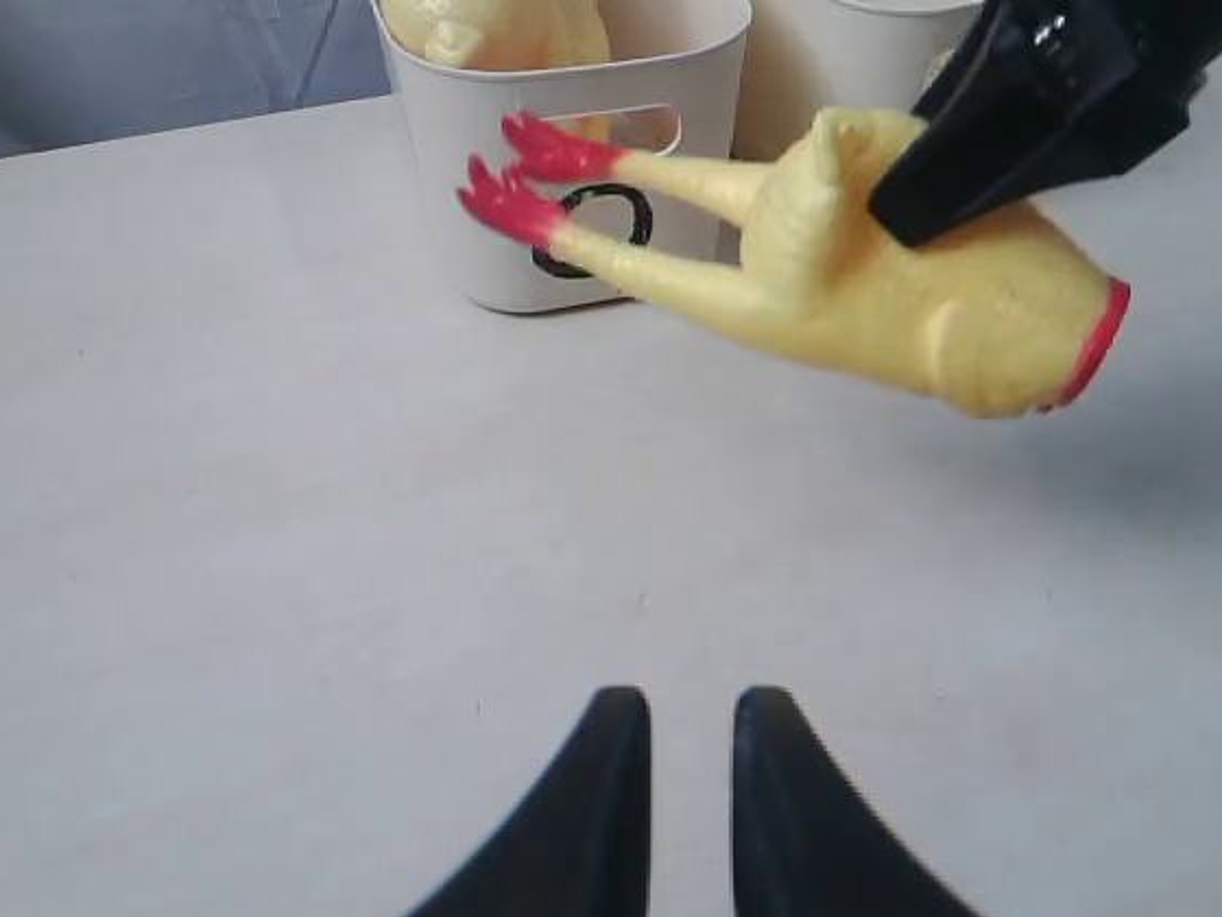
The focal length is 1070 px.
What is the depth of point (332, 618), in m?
0.448
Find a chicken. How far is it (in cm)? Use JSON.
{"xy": [996, 322], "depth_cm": 30.7}
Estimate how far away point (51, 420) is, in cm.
52.2
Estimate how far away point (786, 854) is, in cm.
8.3
